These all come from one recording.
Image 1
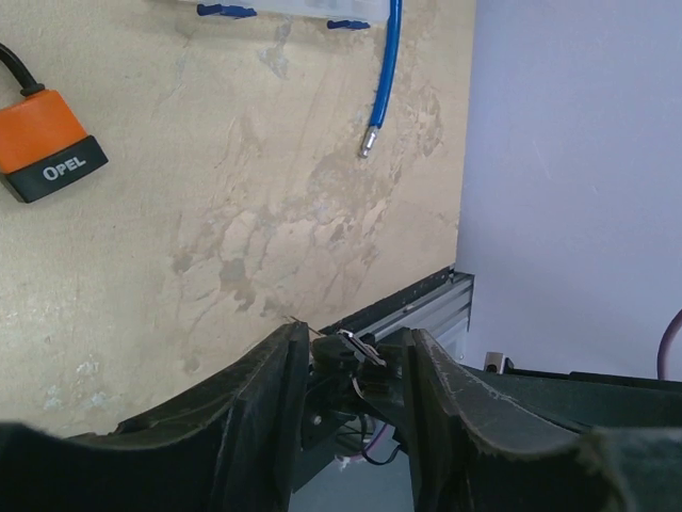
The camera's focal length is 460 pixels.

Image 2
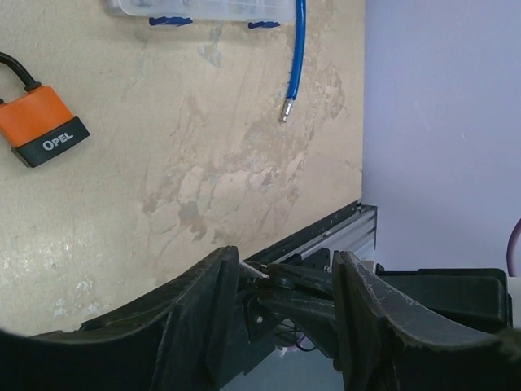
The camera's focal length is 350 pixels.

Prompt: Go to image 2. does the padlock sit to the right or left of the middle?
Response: Left.

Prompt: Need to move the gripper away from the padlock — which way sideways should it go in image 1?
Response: Right.

